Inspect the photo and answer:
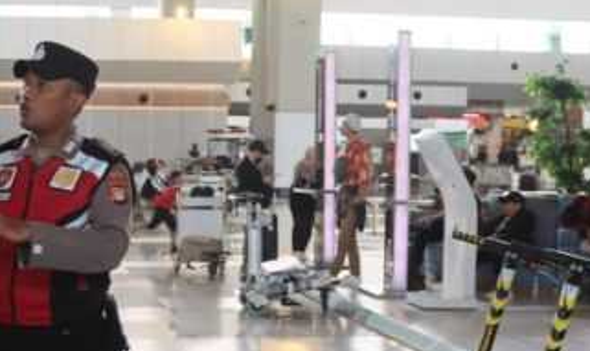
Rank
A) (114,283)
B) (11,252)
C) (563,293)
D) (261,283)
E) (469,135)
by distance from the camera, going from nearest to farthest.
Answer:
(11,252)
(563,293)
(261,283)
(114,283)
(469,135)

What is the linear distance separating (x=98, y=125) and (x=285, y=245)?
13.9 m

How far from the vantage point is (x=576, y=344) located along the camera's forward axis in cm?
787

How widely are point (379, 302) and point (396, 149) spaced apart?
131cm

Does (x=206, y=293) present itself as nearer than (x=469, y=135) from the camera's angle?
Yes

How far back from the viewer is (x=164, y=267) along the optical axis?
1307cm

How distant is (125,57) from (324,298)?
14809 millimetres

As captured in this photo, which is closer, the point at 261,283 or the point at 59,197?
the point at 59,197

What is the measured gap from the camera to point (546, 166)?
43.5 ft

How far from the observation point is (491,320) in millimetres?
4063

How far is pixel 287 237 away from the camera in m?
14.7

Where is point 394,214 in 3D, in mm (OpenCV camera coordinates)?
(857, 343, 9999)

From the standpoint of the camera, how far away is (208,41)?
78.5 feet

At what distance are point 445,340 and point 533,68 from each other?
886 inches

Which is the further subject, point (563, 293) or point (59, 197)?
point (563, 293)

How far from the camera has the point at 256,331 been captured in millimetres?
8441

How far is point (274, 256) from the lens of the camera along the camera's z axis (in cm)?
1145

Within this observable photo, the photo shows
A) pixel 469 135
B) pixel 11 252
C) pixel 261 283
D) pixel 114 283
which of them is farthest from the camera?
pixel 469 135

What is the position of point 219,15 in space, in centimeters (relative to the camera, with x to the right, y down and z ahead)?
(-203, -427, 2992)

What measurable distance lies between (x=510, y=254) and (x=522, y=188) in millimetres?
10525

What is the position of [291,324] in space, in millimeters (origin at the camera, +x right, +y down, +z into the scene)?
(-34, 1177, 8848)

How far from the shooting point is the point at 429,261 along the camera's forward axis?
1127cm

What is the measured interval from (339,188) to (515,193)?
191 centimetres
